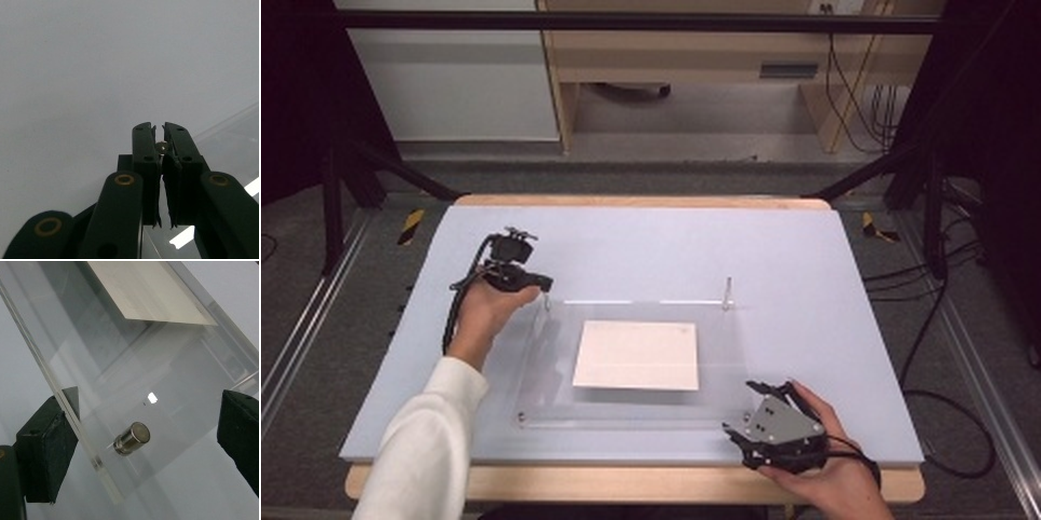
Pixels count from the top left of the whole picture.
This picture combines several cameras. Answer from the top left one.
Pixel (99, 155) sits 14.7 cm from the camera.
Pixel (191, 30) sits 18.5 cm from the camera.
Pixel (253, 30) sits 19.3 cm from the camera.
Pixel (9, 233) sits 12.9 cm from the camera.
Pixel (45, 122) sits 15.0 cm from the camera.
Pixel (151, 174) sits 7.9 cm from the camera.
